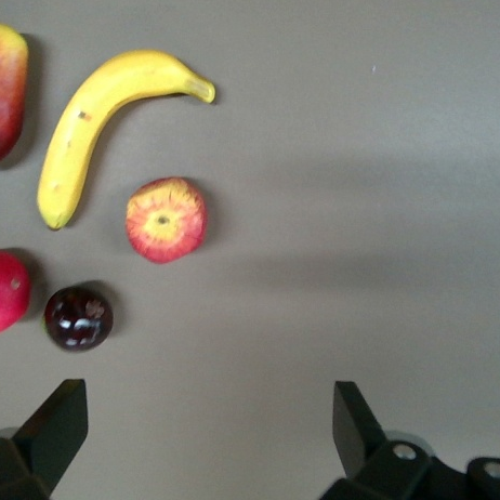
[request] If a detector's box for the apple landed squarely on the dark round fruit at pixel (78, 318), is the box displaced to the right or left of where it belongs?
1: right
2: left
[reply] 2
[request] Would a block dropped immediately to the image-right of the banana crowd the space between the banana and the apple?
1: no
2: yes
[reply] 2
[request] Cropping in from just one edge, from which edge, top or bottom, would the banana survive longer than the apple?
1: top
2: bottom
[reply] 2
[request] If the robot grabbed at the view's centre and missed the banana, on which side of the banana did that attempt land, left or right?
1: left
2: right
[reply] 2
[request] Suppose the lens faces north horizontally: is the dark round fruit at pixel (78, 318) more to the east or west of the image centre?
1: east
2: west
[reply] 2
